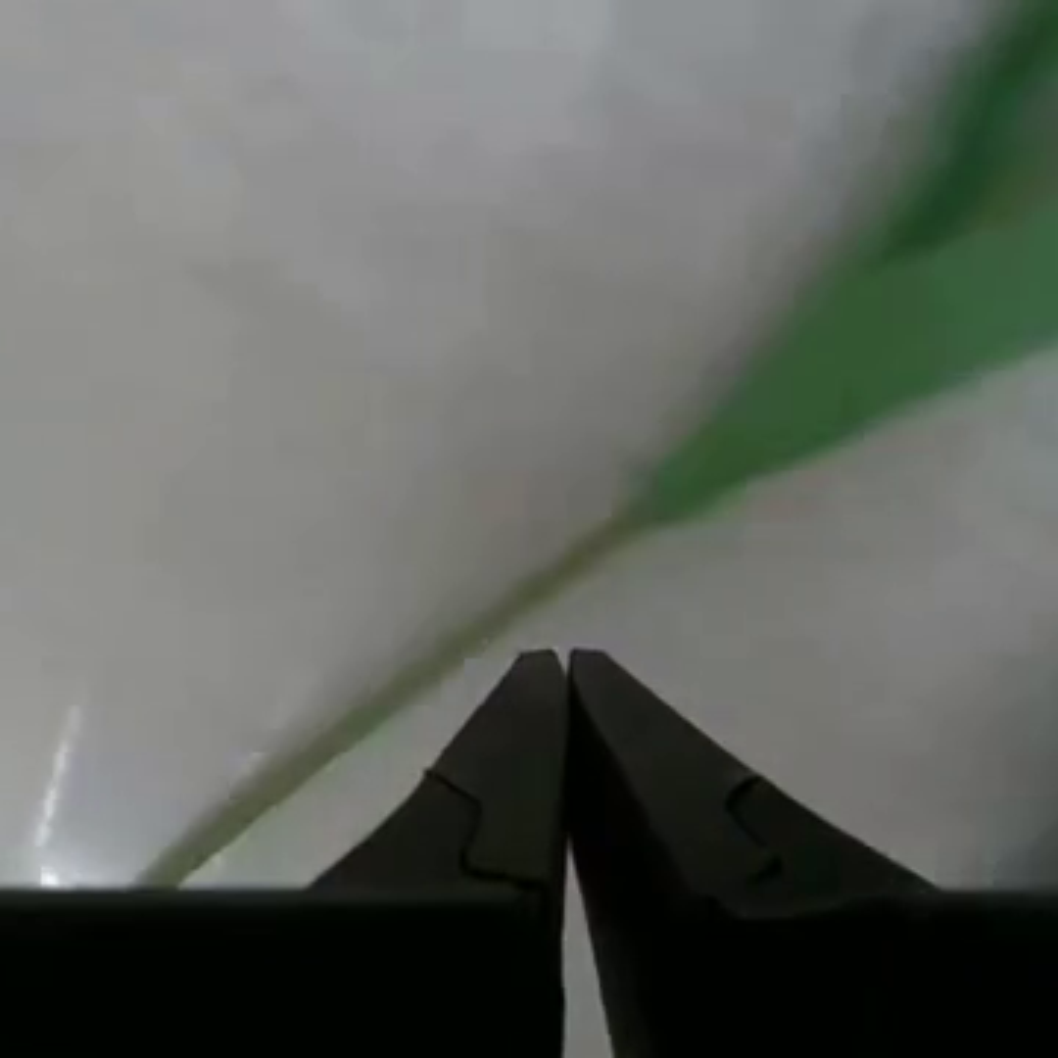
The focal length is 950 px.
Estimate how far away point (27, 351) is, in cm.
15.5
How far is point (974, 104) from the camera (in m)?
0.13
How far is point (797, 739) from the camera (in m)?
0.16
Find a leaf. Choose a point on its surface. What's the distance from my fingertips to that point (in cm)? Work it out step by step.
Where the fingertips would meet: pixel (568, 694), depth ≈ 10.9 cm
Leaf: pixel (983, 298), depth ≈ 13.2 cm
Ahead = object depth - fingertip depth = 13.2 - 10.9 = 2.3 cm
Right of the fingertips ≈ 6.1 cm
Down from the fingertips ≈ -5.2 cm
Straight-line distance = sqrt(ahead^2 + right^2 + down^2) = sqrt(2.3^2 + 6.1^2 + (-5.2)^2) = 8.3 cm
